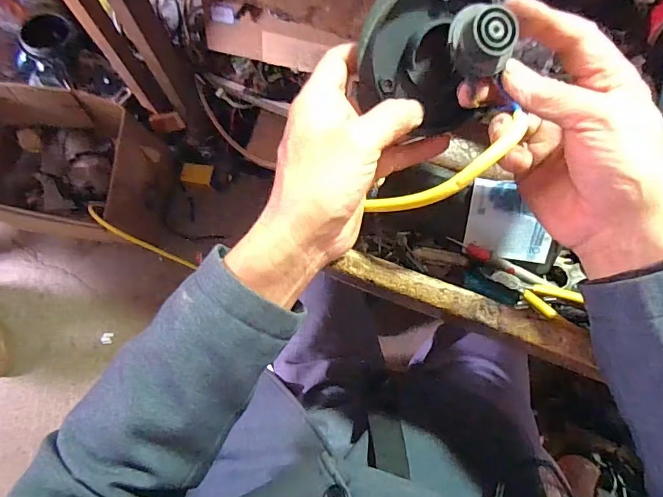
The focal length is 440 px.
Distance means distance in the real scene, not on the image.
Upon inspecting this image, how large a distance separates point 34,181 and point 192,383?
0.936 meters

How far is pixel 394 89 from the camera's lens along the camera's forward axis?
0.285m

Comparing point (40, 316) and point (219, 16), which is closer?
point (219, 16)

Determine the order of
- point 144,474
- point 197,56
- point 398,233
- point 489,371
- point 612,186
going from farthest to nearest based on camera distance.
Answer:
1. point 197,56
2. point 489,371
3. point 398,233
4. point 144,474
5. point 612,186

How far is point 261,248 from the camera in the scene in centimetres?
25.3

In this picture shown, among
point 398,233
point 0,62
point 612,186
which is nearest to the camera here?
point 612,186

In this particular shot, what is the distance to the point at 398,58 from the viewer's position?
11.09 inches

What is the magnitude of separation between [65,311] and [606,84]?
1.124 m

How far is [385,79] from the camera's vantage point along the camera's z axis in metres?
0.281

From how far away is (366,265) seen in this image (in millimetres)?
324

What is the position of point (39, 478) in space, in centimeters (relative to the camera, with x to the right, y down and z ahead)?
(-17.7, 13.9, 25.9)

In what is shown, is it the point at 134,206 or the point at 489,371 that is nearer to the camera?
the point at 489,371

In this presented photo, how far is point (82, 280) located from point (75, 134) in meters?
0.343

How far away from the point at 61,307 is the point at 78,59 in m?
0.593

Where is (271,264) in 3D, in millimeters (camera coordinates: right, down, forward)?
(-35, 9, 251)

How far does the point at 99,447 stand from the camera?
0.881 feet

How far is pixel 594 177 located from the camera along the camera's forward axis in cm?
24.7

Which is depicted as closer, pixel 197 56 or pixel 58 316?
pixel 197 56

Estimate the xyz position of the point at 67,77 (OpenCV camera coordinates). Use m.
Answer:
(-0.639, -0.414, 1.039)

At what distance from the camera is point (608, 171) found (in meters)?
0.240

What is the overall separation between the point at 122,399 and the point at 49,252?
3.059 feet

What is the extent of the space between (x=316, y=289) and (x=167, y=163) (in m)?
0.664

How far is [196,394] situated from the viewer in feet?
0.885
